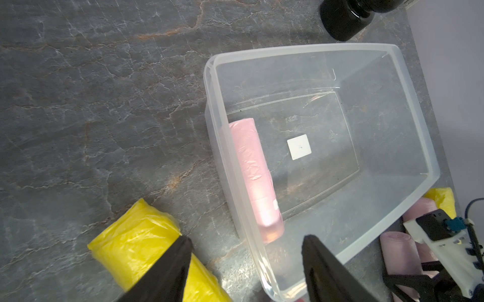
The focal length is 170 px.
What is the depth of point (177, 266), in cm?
8.0
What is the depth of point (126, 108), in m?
0.187
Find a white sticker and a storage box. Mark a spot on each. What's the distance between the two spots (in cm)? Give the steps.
White sticker: at (300, 148), depth ~ 27.0 cm
Storage box: at (333, 92), depth ~ 31.9 cm
Offset in the image plane ~ 12.6 cm
Depth offset = 31.9 - 27.0 = 4.9 cm
Distance = sqrt(offset in the image plane**2 + depth offset**2) = sqrt(12.6**2 + 4.9**2) = 13.5 cm
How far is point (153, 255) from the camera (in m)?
0.140
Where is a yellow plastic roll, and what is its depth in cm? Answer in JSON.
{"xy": [130, 246], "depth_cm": 13.4}
